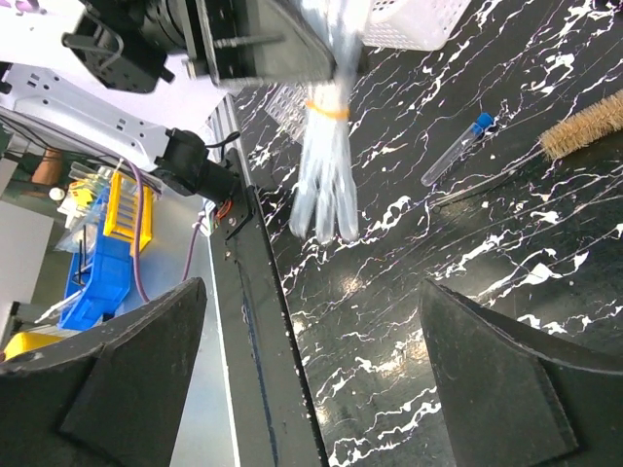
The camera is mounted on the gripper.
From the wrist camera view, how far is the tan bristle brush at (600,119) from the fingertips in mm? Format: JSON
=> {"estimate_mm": 275}
